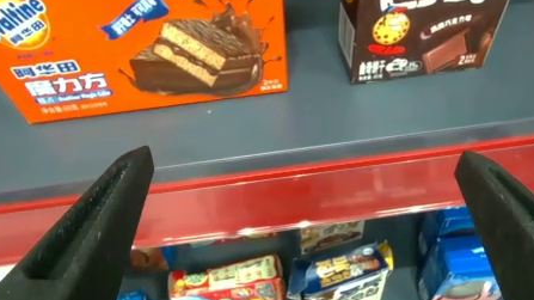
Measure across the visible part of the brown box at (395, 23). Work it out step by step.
Physical size ≈ 9.6 cm
Edge pixels: (339, 23), (498, 23)
Size in pixels = 498 - 339 = 159 px
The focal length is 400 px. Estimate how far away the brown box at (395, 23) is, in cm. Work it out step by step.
Distance = focal length * physical size / size in pixels = 400 * 9.6 / 159 = 24.2 cm
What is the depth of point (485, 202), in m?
0.107
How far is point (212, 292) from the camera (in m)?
0.492
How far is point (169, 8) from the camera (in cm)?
20.4
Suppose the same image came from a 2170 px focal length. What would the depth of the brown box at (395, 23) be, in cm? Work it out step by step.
Distance = focal length * physical size / size in pixels = 2170 * 9.6 / 159 = 131.0 cm
